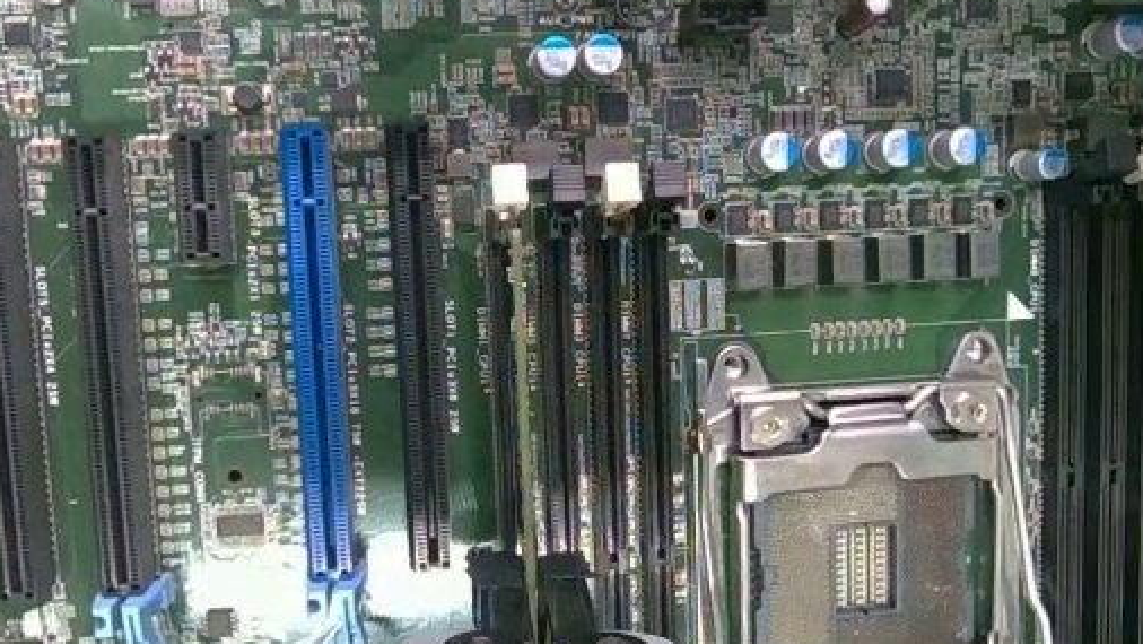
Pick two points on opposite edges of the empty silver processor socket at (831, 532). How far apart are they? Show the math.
True size ≈ 7.7 cm
Edge pixels: (694, 532), (1028, 532)
Size in pixels = 1028 − 694 = 334 px
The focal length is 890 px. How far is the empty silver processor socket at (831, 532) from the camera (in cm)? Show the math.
Distance from the camera = focal length × true size ÷ size in pixels = 890 × 7.7 ÷ 334 = 20.5 cm
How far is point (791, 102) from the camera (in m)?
0.190
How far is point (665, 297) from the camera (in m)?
0.187
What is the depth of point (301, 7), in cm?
17.9
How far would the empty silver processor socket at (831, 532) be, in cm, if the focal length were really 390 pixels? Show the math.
Distance from the camera = focal length × true size ÷ size in pixels = 390 × 7.7 ÷ 334 = 9.0 cm
